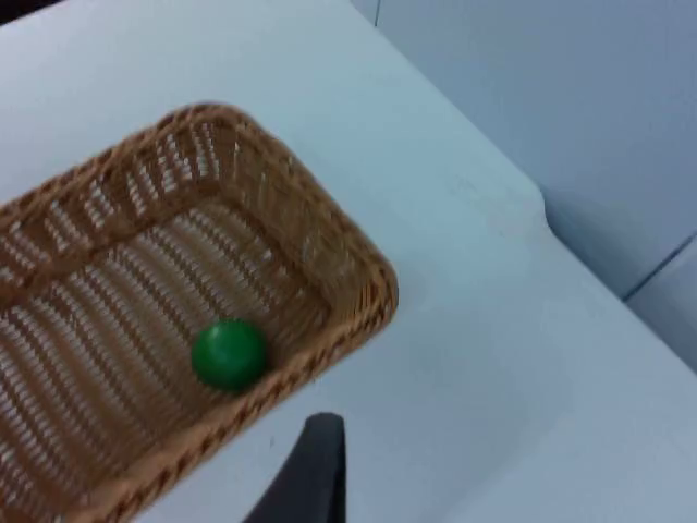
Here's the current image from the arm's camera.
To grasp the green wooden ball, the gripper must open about 2.2 inches.
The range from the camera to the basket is 24.1 inches.
